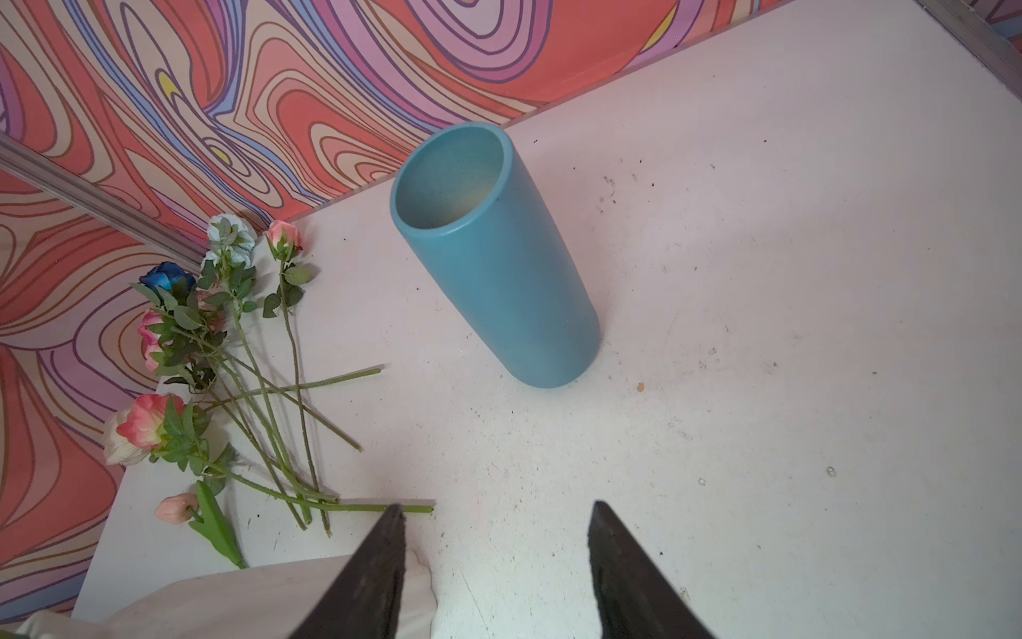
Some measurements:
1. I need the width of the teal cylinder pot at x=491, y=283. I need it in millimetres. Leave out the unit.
76
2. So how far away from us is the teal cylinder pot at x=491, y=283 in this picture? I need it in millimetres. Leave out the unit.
201
